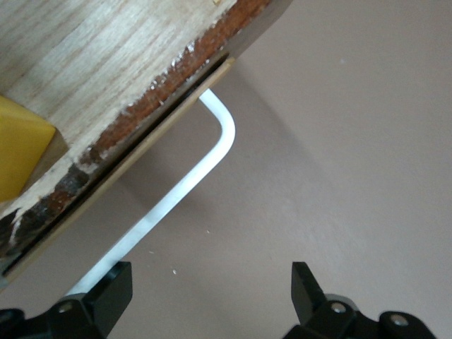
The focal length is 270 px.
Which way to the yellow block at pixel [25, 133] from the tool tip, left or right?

Left.

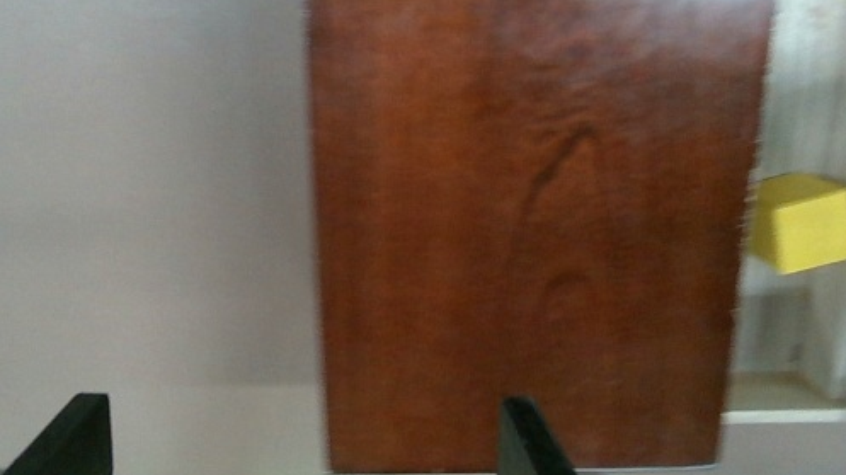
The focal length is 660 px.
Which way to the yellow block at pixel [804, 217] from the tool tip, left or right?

Right.

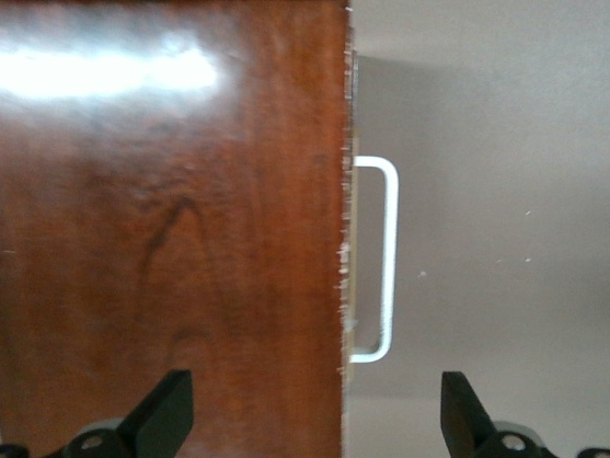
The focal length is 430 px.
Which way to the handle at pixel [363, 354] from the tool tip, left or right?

Right.

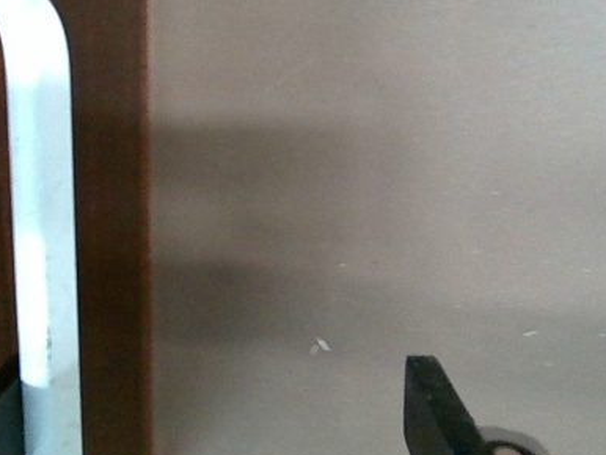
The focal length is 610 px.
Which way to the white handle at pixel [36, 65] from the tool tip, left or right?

Left.

